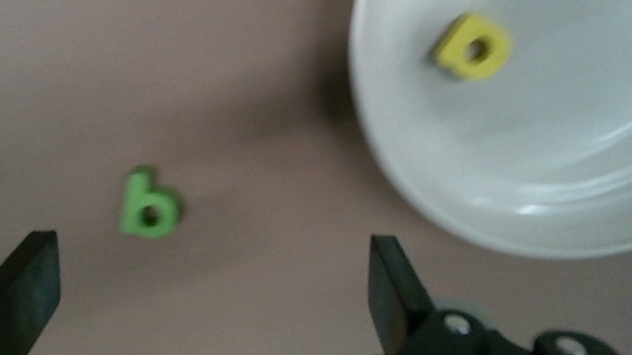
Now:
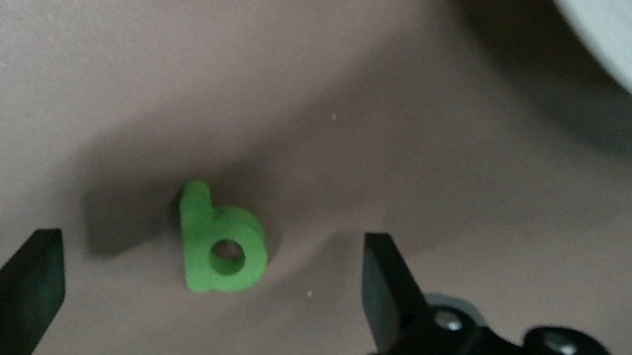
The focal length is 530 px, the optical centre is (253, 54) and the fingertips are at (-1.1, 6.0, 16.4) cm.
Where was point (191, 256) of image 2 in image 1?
[126, 212]
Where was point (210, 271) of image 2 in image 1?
[136, 223]
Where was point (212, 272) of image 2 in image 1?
[137, 224]
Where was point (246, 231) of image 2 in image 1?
[165, 203]
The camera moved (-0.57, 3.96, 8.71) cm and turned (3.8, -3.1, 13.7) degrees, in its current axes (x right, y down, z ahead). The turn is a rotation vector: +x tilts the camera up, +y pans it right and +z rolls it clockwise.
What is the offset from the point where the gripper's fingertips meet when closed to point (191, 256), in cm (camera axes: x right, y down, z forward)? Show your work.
Match in image 1: (126, 212)
Lens distortion: small, but the point shifts too little to triangulate reliably
Depth ≈ 15.2 cm
Right of the camera = (x - centre x) × depth / focal length = (191 - 253) × 15.2 / 530 = -1.8 cm
Down from the camera = (y - centre y) × depth / focal length = (256 - 54) × 15.2 / 530 = 5.8 cm
From the fingertips = (right, down, depth) - fingertips = (-1.8, 5.8, 15.2) - (-1.1, 6.0, 16.4) = (-0.7, -0.2, -1.2) cm
Is that point where the fingertips would close? yes
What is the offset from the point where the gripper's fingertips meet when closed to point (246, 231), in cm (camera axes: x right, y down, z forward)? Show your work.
Match in image 1: (165, 203)
Lens distortion: small
Corrected for the turn = (165, 203) rotated by (-3.8, 3.1, -13.7) degrees = (235, 254)
Disparity in y = 254 - 231 = 23 px
Pixels from centre = 254 - 54 = 200 px
Depth = (focal length × move down - pixels from centre × move ahead) / disparity = (530 × 3.96 - 200 × 8.71) / 23 = (2098.8 - 1742) / 23 = 356.8 / 23 = 15.5 cm
Right of the camera = (x - centre x) × depth / focal length = (246 - 253) × 15.5 / 530 = -0.2 cm
Down from the camera = (y - centre y) × depth / focal length = (231 - 54) × 15.5 / 530 = 5.2 cm
From the fingertips = (right, down, depth) - fingertips = (-0.2, 5.2, 15.5) - (-1.1, 6.0, 16.4) = (0.9, -0.8, -0.9) cm
Is that point where the fingertips would close? yes
